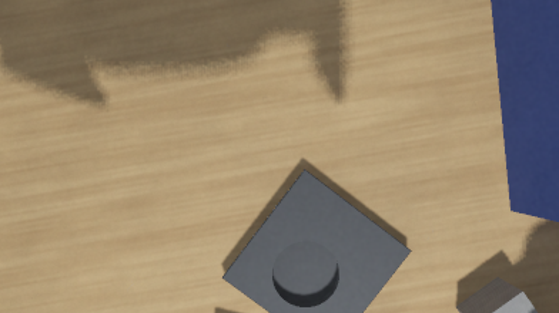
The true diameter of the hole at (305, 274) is 3.4 cm.
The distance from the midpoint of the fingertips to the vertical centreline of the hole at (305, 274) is 1.8 cm.
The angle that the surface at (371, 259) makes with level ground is 0°.
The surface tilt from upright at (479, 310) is 1°.
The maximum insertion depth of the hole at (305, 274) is 0.9 cm.
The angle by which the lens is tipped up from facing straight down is 2°.
